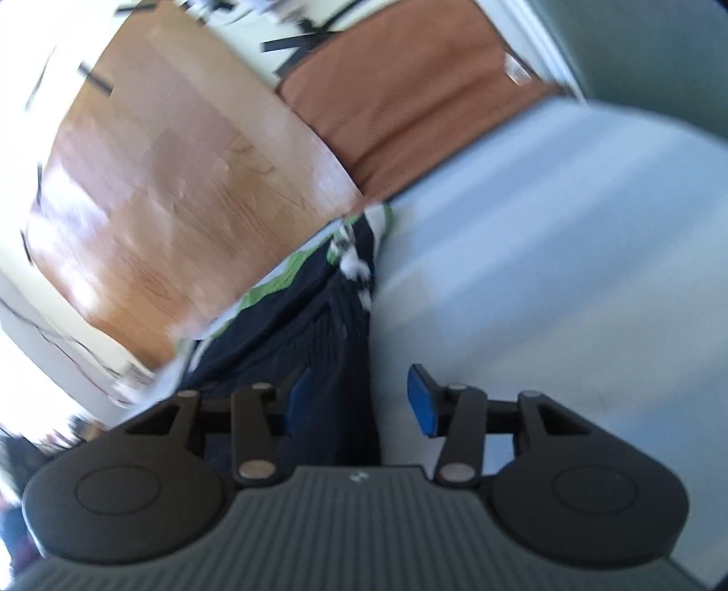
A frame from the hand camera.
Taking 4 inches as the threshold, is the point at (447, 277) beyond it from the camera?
Yes

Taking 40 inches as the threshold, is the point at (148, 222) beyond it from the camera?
No

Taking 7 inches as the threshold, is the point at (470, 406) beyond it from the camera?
No

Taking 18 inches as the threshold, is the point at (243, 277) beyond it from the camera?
Yes

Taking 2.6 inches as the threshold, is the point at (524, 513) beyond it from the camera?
No

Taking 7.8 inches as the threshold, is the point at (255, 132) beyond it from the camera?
Yes

